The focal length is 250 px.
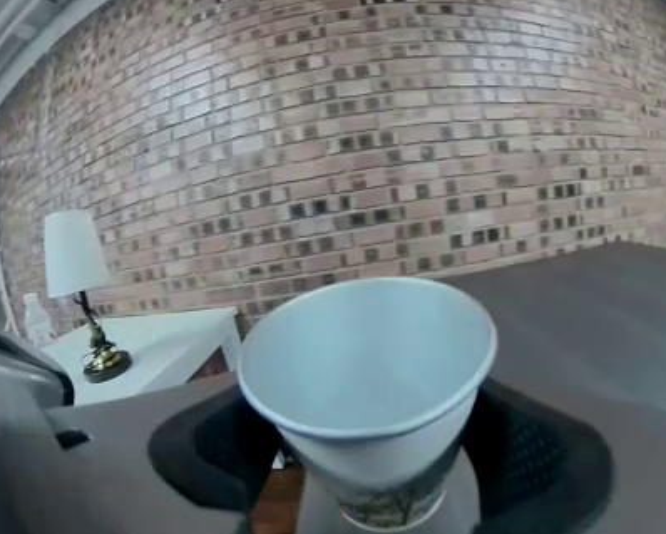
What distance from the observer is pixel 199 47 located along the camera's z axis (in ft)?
2.324

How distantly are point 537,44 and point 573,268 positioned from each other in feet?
2.855

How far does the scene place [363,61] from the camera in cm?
66.9

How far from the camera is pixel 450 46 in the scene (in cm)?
61.6

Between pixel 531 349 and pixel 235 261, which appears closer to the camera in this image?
pixel 531 349

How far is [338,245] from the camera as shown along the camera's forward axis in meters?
0.814

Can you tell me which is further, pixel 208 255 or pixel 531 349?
pixel 208 255

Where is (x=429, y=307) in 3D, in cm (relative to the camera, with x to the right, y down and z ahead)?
(3.6, 1.6, 9.0)

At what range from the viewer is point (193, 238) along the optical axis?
2.837ft

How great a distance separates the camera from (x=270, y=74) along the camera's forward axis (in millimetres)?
711

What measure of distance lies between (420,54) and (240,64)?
62.5 centimetres

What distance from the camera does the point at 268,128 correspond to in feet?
2.472

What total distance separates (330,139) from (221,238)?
1.626 ft

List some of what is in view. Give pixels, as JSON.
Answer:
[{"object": "dark table", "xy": [636, 310]}, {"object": "cup", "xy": [368, 374]}]

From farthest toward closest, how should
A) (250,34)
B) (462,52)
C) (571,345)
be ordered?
(250,34) > (462,52) > (571,345)

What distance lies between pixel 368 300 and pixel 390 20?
1013mm

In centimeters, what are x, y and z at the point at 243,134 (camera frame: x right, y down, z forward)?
(-30.9, -43.3, 76.7)

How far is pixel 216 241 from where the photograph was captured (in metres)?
0.857
